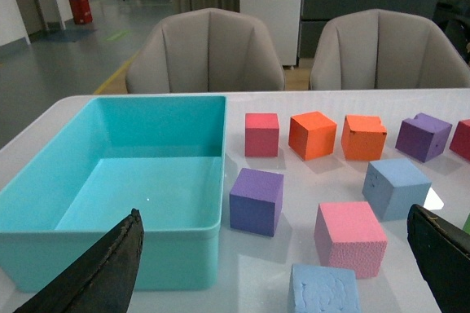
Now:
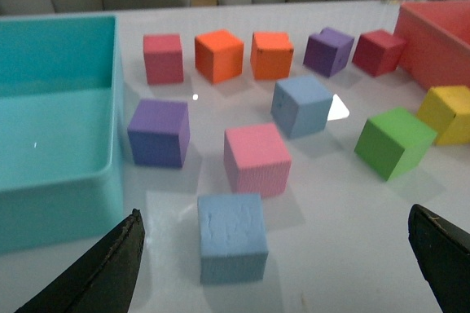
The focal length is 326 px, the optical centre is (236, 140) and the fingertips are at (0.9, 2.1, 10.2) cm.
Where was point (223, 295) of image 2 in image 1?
out of view
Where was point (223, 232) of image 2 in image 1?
[317, 304]
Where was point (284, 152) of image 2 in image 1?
[379, 233]
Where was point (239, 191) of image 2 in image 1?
[331, 265]
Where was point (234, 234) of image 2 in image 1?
[328, 308]
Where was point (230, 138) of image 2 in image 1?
[323, 211]
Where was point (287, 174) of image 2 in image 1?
[381, 256]
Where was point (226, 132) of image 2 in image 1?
[319, 205]
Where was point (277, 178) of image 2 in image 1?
[370, 259]
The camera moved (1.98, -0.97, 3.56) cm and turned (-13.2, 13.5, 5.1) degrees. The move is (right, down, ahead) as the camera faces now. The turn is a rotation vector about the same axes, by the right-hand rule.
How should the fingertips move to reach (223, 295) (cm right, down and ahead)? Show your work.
Match in image 1: out of view, so can't triangulate
Depth: about 29.3 cm
Right of the camera: about -1.2 cm
Down from the camera: about 14.1 cm
From the fingertips = (right, down, depth) - fingertips = (-1.2, 14.1, 29.3) - (0.9, 2.1, 10.2) = (-2.1, 12.0, 19.1) cm
Between the fingers? no
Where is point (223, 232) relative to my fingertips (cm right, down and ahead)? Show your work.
Match in image 1: (317, 304)
Lens distortion: small
Corrected for the turn = (317, 304) rotated by (13.2, -13.5, -5.1) degrees = (245, 211)
Shift in x = 245 - 223 = 22 px
Pixels from centre = 245 - 236 = 9 px
Depth = (focal length * move right - pixels from centre * move ahead) / shift = (326 * 1.98 - 9 * 3.56) / 22 = (645.48 - 32.04) / 22 = 613.44 / 22 = 27.9 cm
Right of the camera = (x - centre x) * depth / focal length = (223 - 236) * 27.9 / 326 = -1.1 cm
Down from the camera = (y - centre y) * depth / focal length = (232 - 140) * 27.9 / 326 = 7.9 cm
From the fingertips = (right, down, depth) - fingertips = (-1.1, 7.9, 27.9) - (0.9, 2.1, 10.2) = (-2.0, 5.8, 17.7) cm
Between the fingers? no
